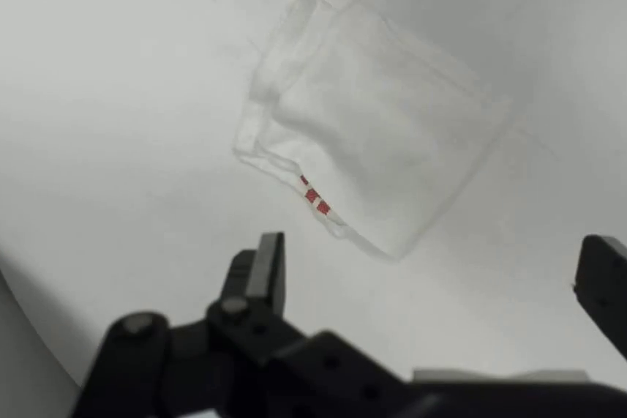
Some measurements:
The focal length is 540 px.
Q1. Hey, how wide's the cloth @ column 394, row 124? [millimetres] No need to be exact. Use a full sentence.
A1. For the cloth @ column 394, row 124, the width is 188 mm.

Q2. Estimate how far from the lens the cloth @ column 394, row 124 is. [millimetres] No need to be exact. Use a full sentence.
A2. From the viewpoint of this photo, the cloth @ column 394, row 124 is 418 mm away.

